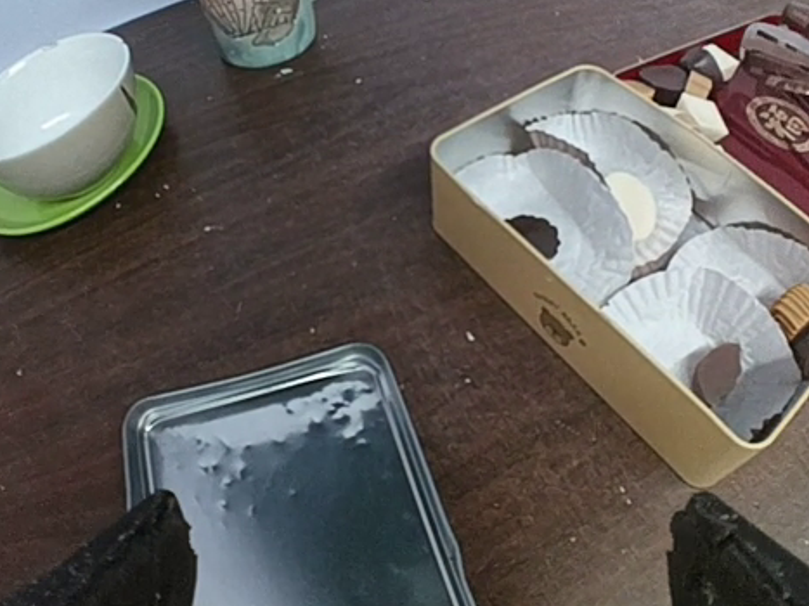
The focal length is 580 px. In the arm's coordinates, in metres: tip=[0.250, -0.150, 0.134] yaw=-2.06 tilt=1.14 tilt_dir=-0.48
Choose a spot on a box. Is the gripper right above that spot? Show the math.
Box: pixel (666, 414)
Where the gripper would land: (440, 596)
Error right in the image ≈ 0.085 m
Error up in the image ≈ 0.058 m
Image right, in the arm's axes = (cos(yaw), sin(yaw)) = (cos(-2.06), sin(-2.06)) = (-0.470, -0.883)
Image up, in the arm's axes = (-sin(yaw), cos(yaw)) = (0.883, -0.470)
Move = error right × image right + error up × image up = 0.085 × (-0.470, -0.883) + 0.058 × (0.883, -0.470) = (0.011, -0.102) m
Goal = tip + move = (0.250, -0.150) + (0.011, -0.102) = (0.261, -0.252) m
Length of the move = √(0.011² + (-0.102)²) = 0.103 m
Lined up (within 0.02 m)? 0.103 ≥ 0.02, so no
